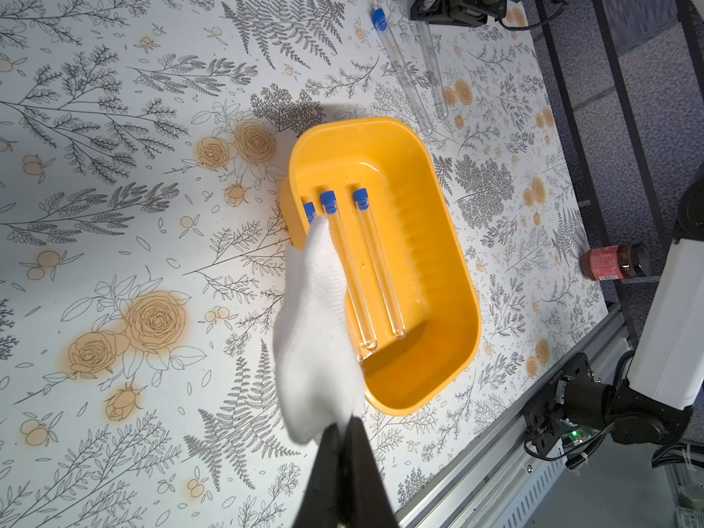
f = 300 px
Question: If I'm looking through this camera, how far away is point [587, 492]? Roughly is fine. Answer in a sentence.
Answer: I'd say 49 cm.

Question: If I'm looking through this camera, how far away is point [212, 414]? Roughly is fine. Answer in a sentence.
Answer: I'd say 23 cm.

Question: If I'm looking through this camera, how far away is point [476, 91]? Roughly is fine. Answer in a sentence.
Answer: I'd say 49 cm.

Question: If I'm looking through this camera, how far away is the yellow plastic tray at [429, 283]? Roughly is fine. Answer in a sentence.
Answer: I'd say 35 cm.

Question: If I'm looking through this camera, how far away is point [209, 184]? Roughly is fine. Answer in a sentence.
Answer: I'd say 25 cm.

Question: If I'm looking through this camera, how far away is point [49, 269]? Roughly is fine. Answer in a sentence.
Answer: I'd say 19 cm.

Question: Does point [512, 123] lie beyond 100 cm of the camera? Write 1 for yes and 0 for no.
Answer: 0

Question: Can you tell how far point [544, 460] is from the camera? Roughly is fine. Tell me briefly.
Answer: 44 cm, roughly.

